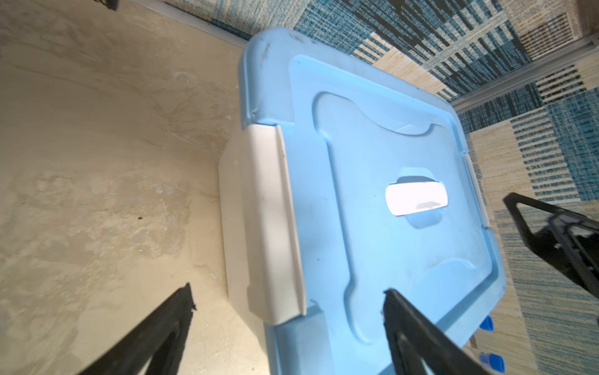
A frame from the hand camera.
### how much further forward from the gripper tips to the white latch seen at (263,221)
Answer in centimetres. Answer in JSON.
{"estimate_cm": 2.3}

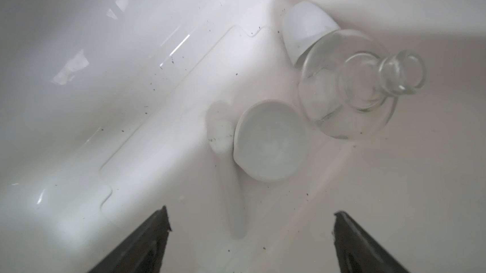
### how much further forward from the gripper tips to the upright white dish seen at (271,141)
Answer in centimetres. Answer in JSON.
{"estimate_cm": 7.0}

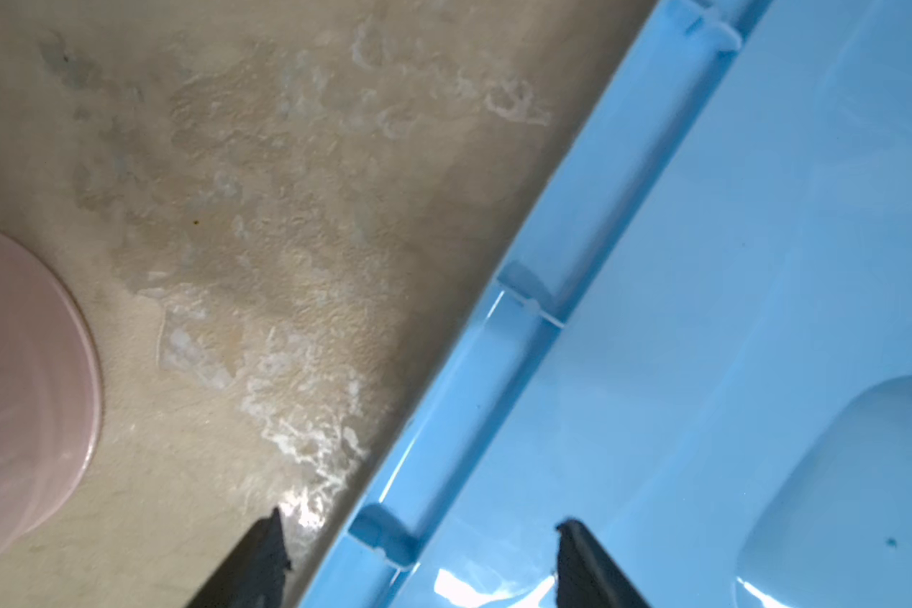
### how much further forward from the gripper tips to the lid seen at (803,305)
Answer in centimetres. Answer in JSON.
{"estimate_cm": 4.4}

